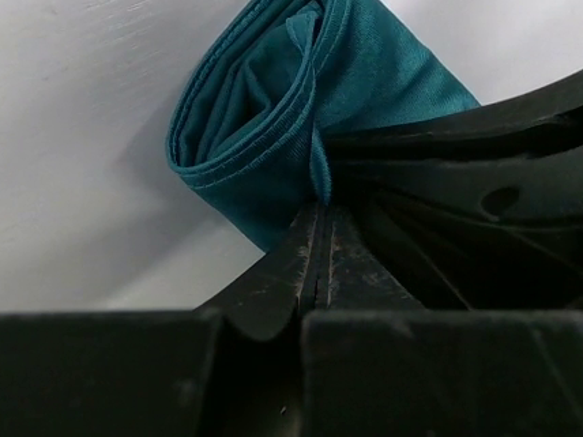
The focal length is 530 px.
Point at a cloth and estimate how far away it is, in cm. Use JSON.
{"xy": [315, 61], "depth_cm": 14.4}
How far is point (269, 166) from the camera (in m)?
0.137
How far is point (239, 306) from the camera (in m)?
0.078
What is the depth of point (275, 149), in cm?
13.4
